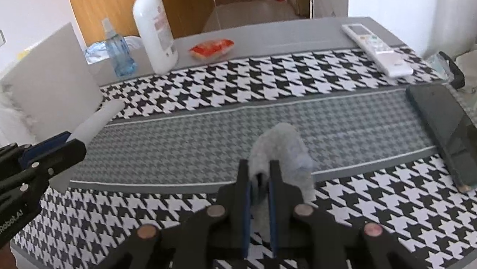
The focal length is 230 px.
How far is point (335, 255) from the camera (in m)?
0.052
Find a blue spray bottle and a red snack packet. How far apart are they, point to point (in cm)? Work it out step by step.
Blue spray bottle: pixel (118, 56), depth: about 38.1 cm
Red snack packet: pixel (212, 49), depth: about 37.8 cm
Offset across the image: about 20.0 cm
Depth offset = 38.1 - 37.8 = 0.3 cm
Total distance = sqrt(offset across the image^2 + depth offset^2) = sqrt(20.0^2 + 0.3^2) = 20.0 cm
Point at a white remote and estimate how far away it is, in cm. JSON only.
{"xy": [376, 49], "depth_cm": 32.5}
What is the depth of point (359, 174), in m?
0.190
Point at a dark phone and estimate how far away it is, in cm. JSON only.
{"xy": [450, 134], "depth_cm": 18.8}
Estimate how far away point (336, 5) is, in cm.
135.3
